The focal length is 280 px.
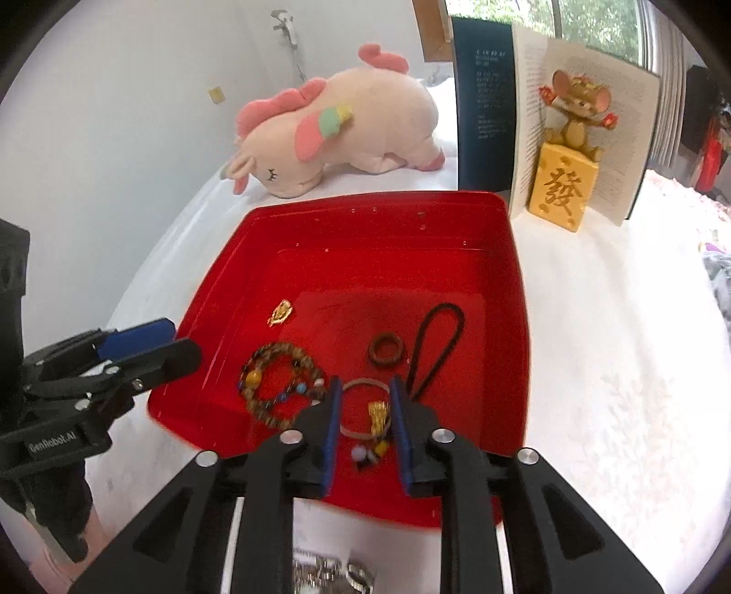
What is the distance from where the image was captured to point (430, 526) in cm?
10.6

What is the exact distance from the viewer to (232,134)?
1.161m

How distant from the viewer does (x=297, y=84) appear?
4.105ft

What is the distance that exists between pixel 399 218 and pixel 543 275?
14.5 centimetres

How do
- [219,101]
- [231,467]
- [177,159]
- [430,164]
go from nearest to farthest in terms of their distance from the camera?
1. [231,467]
2. [430,164]
3. [177,159]
4. [219,101]

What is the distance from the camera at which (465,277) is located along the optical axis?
23.8cm

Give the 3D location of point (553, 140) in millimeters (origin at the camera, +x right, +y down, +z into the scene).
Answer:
(193, -174, 198)

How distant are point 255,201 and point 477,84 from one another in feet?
1.215

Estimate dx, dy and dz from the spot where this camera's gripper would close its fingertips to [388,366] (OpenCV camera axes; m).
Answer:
(0.017, 0.005, 0.082)

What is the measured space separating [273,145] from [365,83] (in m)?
0.139

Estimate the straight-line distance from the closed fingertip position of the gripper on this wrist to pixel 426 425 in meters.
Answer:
0.047

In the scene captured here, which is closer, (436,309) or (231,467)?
(231,467)

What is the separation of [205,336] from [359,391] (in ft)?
0.487

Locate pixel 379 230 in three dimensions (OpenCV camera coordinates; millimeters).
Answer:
(14, -78, 261)

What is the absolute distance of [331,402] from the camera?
3.95 inches

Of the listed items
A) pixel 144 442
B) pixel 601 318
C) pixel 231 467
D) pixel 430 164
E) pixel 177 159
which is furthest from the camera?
pixel 177 159

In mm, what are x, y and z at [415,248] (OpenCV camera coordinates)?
(50, -62, 267)

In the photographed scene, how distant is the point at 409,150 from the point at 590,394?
341 mm

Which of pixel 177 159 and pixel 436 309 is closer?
pixel 436 309

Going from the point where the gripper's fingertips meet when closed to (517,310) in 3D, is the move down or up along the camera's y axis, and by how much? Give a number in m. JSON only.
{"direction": "up", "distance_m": 0.038}

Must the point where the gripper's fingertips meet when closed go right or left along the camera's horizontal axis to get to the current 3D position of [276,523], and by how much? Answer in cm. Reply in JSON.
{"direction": "left", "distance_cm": 2.0}

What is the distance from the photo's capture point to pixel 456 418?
17.7cm

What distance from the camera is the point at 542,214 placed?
0.844ft

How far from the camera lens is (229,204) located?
0.444 m

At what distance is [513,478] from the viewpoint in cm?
6.0

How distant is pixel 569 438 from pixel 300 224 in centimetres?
30.8

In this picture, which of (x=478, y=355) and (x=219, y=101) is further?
(x=219, y=101)
